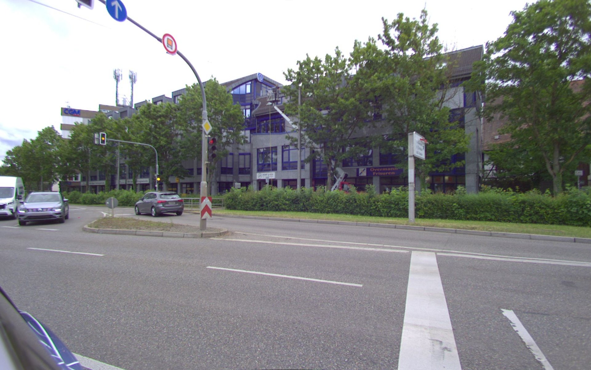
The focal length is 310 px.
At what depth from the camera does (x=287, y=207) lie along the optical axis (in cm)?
2083

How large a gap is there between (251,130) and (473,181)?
27.8 m

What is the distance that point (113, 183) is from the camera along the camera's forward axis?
5823 centimetres

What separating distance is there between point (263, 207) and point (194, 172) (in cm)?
2420

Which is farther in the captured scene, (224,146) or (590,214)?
(224,146)

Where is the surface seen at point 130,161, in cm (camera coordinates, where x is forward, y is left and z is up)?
(4582, 2384, 326)

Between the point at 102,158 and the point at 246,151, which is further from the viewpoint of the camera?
the point at 102,158

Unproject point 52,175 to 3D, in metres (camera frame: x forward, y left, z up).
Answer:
(63.42, 49.22, 1.71)

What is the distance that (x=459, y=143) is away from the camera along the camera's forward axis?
68.1 ft

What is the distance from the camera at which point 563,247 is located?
297 inches

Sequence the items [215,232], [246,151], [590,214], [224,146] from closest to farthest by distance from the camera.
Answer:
[215,232], [590,214], [224,146], [246,151]

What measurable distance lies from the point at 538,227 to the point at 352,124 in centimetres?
2013

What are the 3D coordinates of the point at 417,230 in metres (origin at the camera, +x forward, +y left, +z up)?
(10.67, -4.42, -1.57)

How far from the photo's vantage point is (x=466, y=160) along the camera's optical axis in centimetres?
2545

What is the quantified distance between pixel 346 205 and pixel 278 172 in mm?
17298

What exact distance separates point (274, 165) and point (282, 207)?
14.9 m

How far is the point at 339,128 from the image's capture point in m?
24.1

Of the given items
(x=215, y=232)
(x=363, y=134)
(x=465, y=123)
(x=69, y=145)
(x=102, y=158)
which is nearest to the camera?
(x=215, y=232)

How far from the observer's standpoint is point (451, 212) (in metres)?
15.3

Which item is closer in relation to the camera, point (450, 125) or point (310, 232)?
point (310, 232)

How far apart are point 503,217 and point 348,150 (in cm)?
1350

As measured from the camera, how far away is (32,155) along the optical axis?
217 feet

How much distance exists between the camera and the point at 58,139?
63205 mm
